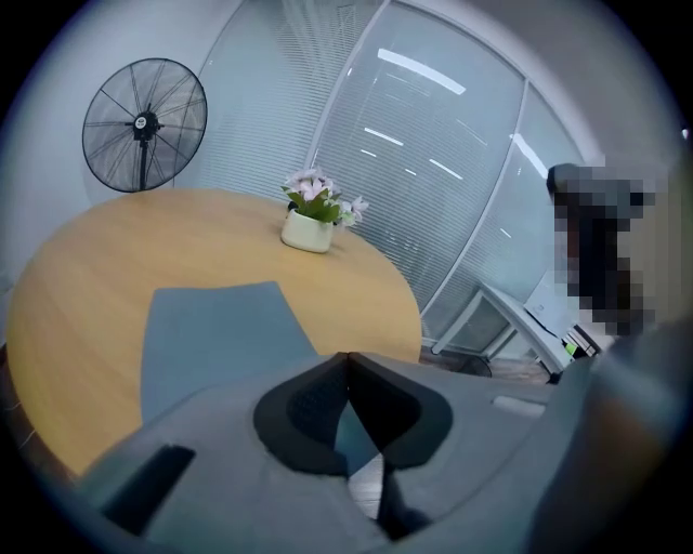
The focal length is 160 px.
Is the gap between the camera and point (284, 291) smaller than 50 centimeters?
yes
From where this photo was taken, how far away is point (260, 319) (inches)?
~6.5 inches
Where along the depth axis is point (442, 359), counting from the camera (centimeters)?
~129.5 centimeters
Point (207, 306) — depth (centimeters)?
~14.6 centimeters
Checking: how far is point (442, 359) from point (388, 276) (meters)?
~1.410 meters
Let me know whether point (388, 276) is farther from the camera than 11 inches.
yes
